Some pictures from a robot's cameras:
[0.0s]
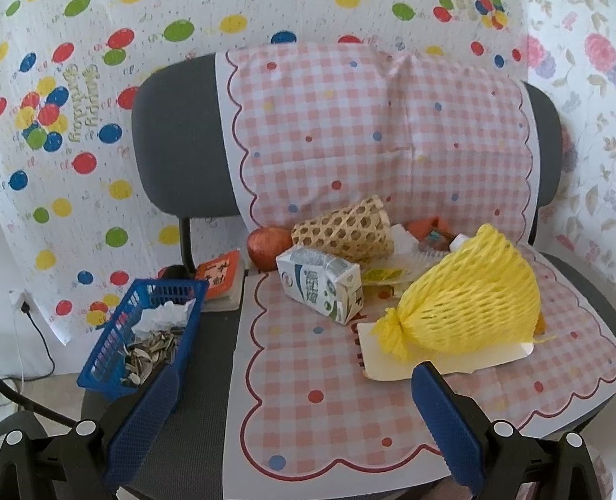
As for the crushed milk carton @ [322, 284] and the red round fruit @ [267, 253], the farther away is the red round fruit.
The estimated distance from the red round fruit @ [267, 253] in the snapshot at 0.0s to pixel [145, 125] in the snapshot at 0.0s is 29.4 centimetres.
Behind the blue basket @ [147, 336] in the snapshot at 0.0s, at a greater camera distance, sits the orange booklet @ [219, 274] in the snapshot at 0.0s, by 11.9 centimetres.
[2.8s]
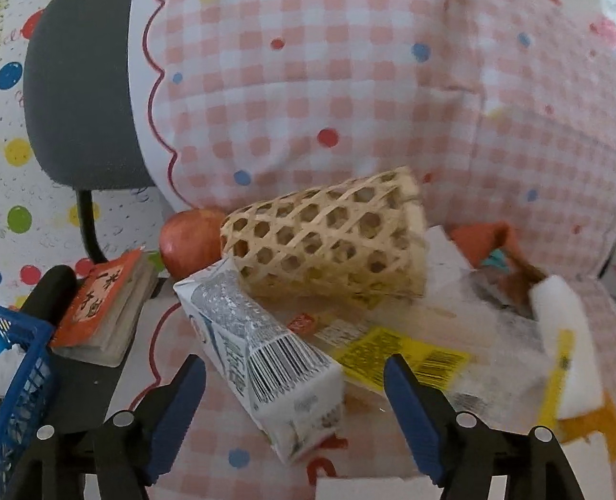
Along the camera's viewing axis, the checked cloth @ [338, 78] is 18.3 centimetres out.
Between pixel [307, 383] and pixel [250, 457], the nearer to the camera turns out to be pixel [307, 383].
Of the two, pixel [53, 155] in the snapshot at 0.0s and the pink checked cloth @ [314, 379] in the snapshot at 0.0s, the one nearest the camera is the pink checked cloth @ [314, 379] in the snapshot at 0.0s.
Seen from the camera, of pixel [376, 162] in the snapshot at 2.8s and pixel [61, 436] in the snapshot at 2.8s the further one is pixel [376, 162] in the snapshot at 2.8s.
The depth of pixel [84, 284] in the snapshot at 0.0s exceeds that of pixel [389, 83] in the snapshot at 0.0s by 13.7 centimetres.
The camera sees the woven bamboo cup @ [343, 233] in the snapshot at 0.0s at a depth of 40.5 centimetres.
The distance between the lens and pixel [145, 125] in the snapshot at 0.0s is 39.5 centimetres.
